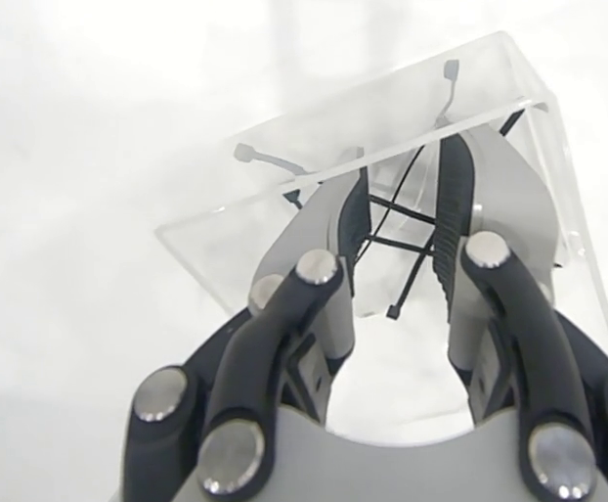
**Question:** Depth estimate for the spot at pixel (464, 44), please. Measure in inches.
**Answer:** 4.1 in

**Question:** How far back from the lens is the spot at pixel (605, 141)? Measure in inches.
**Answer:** 4.4 in

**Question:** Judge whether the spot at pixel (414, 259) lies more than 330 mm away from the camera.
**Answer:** No

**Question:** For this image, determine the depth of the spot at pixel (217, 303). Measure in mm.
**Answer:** 202 mm

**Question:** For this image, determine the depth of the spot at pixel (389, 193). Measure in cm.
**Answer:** 14.3 cm

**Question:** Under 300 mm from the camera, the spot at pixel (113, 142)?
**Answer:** Yes

